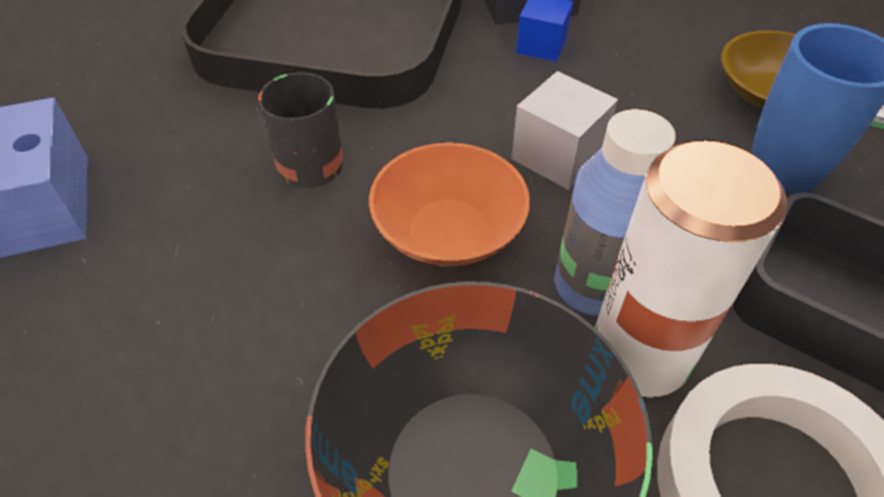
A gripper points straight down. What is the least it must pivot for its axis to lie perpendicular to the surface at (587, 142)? 90 deg.
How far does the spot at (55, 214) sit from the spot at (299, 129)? 15.0 cm.
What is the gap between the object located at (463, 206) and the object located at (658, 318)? 6.1 cm.
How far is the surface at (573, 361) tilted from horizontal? 68 deg.
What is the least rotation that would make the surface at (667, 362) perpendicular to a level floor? 0 deg.
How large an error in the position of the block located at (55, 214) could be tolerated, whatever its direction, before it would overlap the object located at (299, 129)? 12.1 cm.
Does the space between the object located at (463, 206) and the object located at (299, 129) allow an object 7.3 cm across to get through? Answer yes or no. No.
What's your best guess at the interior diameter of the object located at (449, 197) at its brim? 8.9 cm.
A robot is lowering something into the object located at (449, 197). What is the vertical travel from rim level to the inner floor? 2.8 cm.
